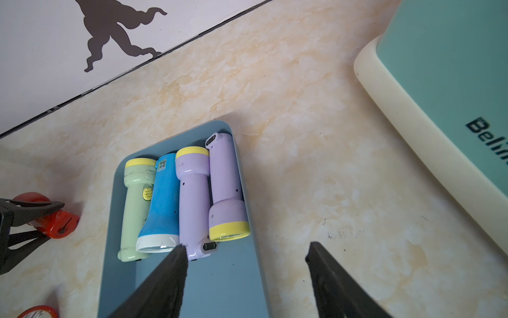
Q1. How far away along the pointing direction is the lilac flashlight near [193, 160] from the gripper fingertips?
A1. 13.3 cm

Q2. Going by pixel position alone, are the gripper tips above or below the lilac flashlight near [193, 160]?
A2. Below

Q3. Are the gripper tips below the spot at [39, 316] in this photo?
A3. No

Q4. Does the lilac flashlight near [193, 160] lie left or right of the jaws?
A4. Left

